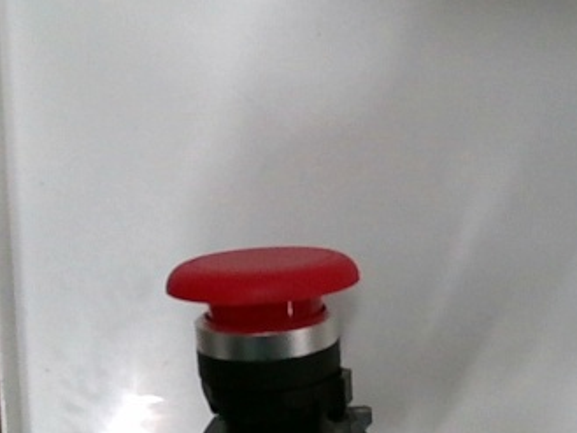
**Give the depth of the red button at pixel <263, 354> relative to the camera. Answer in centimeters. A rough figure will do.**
13

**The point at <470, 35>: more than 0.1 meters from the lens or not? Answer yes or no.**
yes

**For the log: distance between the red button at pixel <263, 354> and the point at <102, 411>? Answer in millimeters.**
106

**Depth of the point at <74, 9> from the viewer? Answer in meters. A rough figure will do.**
0.20

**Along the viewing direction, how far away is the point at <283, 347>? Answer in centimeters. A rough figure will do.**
13

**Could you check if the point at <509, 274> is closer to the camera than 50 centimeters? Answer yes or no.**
yes

